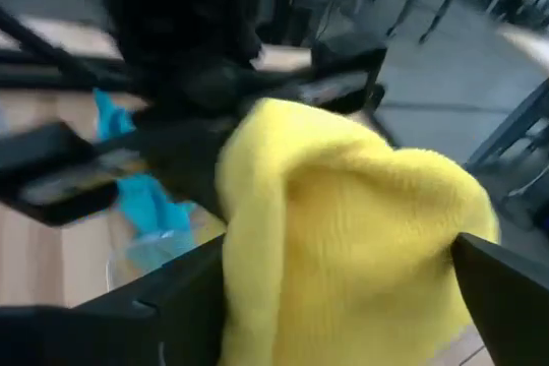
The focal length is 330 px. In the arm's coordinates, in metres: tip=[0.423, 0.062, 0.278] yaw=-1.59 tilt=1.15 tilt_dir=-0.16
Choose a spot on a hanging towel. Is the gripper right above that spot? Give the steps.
Hanging towel: pixel (341, 234)
Going straight down, the gripper lands at: (354, 240)
Gap right in the picture ~ -0.009 m
Gap up in the picture ~ -0.008 m
Picture right, in the arm's axes = (cos(yaw), sin(yaw)) = (cos(-1.59), sin(-1.59)) = (-0.019, -1.000)
Picture up, in the arm's axes = (-sin(yaw), cos(yaw)) = (1.000, -0.019)
Move = gap right * picture right + gap up * picture up = -0.009 * (-0.019, -1.000) + (-0.008) * (1.000, -0.019) = (-0.008, 0.009) m
Goal = tip + move = (0.423, 0.062) + (-0.008, 0.009) = (0.415, 0.071) m
Distance to move = sqrt((-0.008)**2 + 0.009**2) = 0.012 m
Lined up (within 0.02 m)? 0.012 < 0.02, so yes
